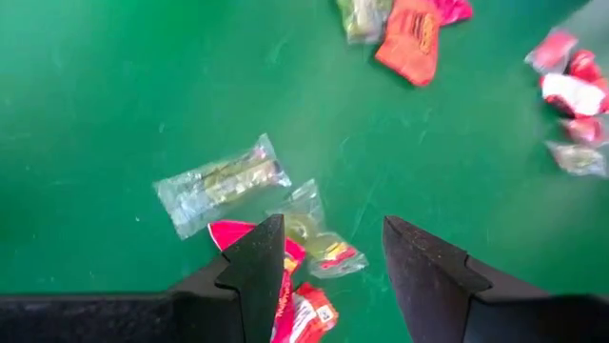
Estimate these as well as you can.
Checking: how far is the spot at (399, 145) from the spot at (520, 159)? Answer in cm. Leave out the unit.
13.7

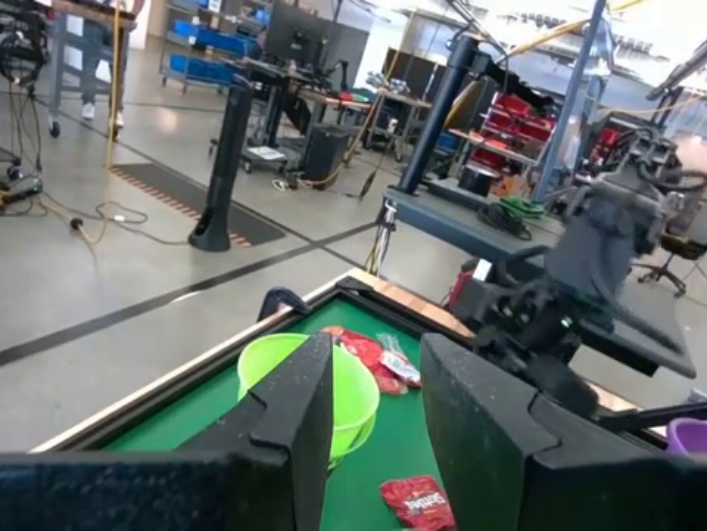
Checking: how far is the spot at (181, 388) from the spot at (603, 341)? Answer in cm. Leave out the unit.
90.4

